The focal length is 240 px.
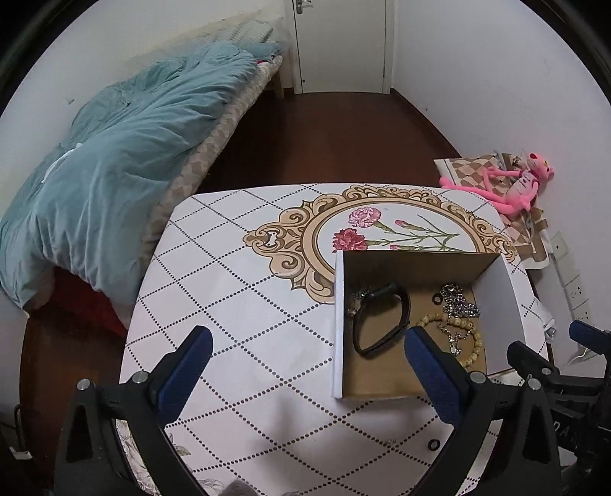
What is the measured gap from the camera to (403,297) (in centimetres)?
22.1

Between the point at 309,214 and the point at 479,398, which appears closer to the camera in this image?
the point at 479,398

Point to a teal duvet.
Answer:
[114,160]

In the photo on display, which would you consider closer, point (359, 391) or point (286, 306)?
point (359, 391)

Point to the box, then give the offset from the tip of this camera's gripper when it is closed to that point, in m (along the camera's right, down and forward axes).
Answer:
[420, 263], offset (0.106, -0.031, 0.071)

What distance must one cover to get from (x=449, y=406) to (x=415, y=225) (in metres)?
0.271

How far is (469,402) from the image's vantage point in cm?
5.3

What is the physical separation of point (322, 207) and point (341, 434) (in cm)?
27.7

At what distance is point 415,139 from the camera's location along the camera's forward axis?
4.076ft

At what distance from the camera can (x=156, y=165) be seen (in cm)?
32.2

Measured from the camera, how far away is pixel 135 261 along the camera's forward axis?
27.0 centimetres

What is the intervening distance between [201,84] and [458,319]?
78.2 centimetres

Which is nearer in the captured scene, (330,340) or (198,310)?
(330,340)

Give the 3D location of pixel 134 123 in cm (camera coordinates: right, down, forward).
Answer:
(-32.7, -25.8, 29.6)

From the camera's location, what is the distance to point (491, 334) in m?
0.184

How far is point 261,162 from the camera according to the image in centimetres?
115.3

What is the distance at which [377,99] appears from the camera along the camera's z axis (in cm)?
168.4

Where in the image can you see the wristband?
[382, 316]

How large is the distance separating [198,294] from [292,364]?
5.50 inches

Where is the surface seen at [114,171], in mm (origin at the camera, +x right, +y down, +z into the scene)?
(-278, -127, 234)
